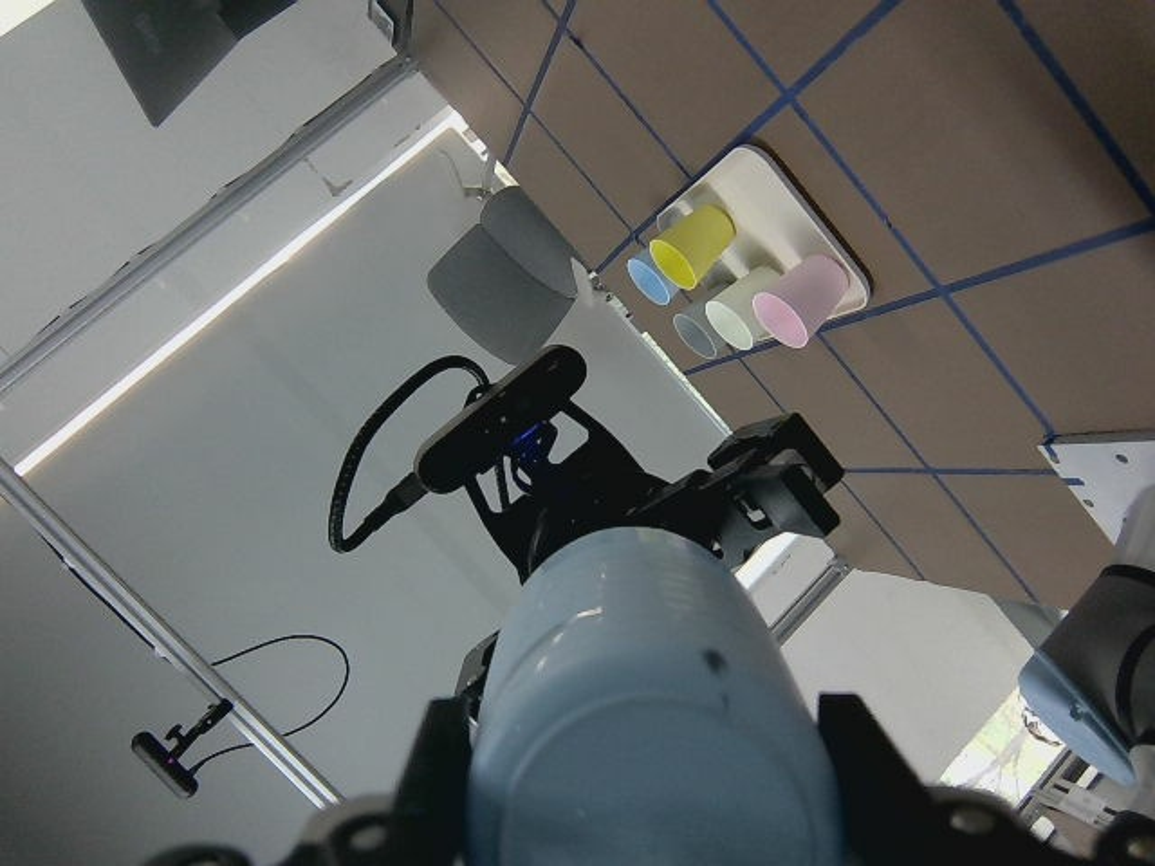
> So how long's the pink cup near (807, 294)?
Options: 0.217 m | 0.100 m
0.100 m
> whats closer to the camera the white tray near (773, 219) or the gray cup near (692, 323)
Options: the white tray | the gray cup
the white tray
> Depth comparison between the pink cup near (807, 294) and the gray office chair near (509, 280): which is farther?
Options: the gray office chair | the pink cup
the gray office chair
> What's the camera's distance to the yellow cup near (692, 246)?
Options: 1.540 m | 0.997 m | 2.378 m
0.997 m
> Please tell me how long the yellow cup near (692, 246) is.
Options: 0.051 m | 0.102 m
0.102 m
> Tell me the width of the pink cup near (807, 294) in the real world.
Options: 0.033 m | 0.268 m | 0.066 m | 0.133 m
0.066 m
